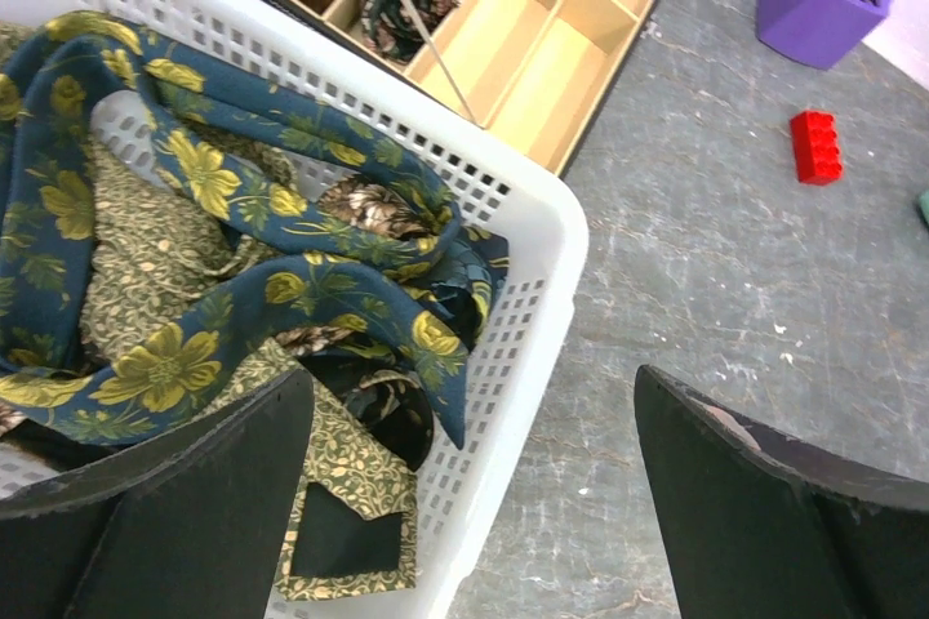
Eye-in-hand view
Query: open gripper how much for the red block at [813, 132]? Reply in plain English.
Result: From the image, the width of the red block at [813, 132] is estimated at 36 millimetres.
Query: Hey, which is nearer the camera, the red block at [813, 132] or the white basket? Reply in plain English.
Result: Checking the red block at [813, 132] against the white basket, the one with less depth is the white basket.
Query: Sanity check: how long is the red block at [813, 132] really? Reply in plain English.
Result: Measured along its longest side, the red block at [813, 132] is about 67 millimetres.
